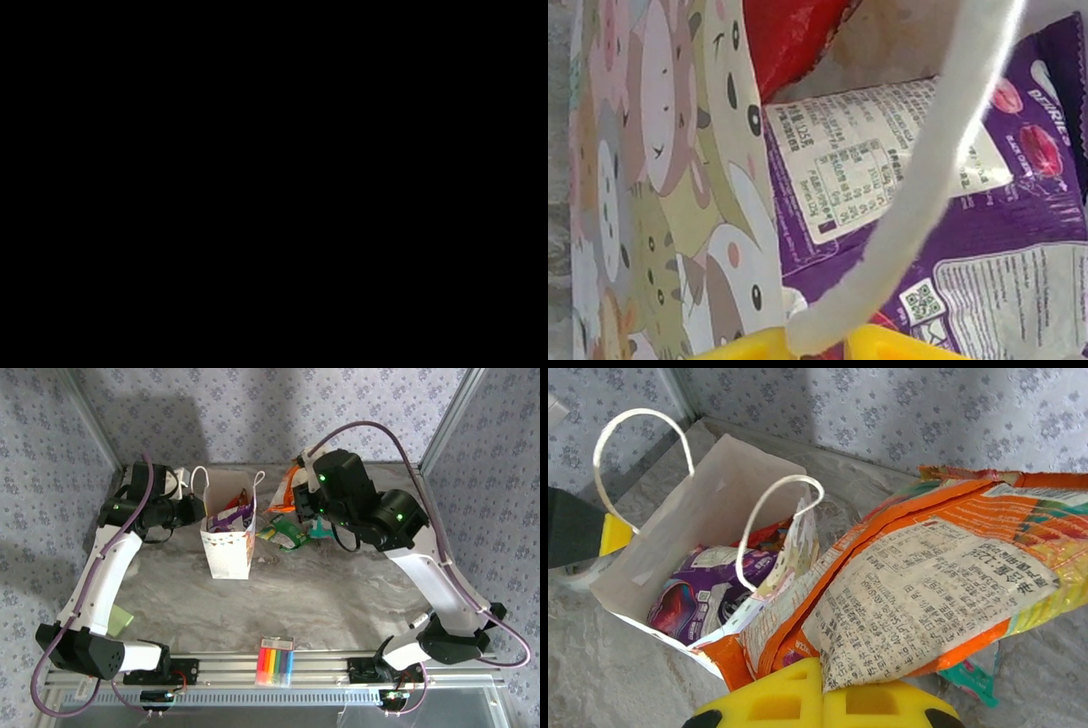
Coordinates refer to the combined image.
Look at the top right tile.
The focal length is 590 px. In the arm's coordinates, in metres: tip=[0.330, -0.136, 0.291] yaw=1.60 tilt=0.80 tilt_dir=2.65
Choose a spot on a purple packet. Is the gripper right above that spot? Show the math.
Purple packet: at (1000, 223)
Going straight down, the gripper lands at: (599, 292)
Error right in the image: about 0.075 m
Error up in the image: about 0.026 m
Image right, in the arm's axes = (cos(yaw), sin(yaw)) = (cos(1.60), sin(1.60)) = (-0.029, 1.000)
Image up, in the arm's axes = (-sin(yaw), cos(yaw)) = (-1.000, -0.029)
Move = error right * image right + error up * image up = 0.075 * (-0.029, 1.000) + 0.026 * (-1.000, -0.029) = (-0.028, 0.074) m
Goal = tip + move = (0.330, -0.136) + (-0.028, 0.074) = (0.302, -0.062) m
Length of the move = sqrt((-0.028)^2 + 0.074^2) = 0.079 m
Lined up (within 0.02 m)? 0.079 >= 0.02, so no
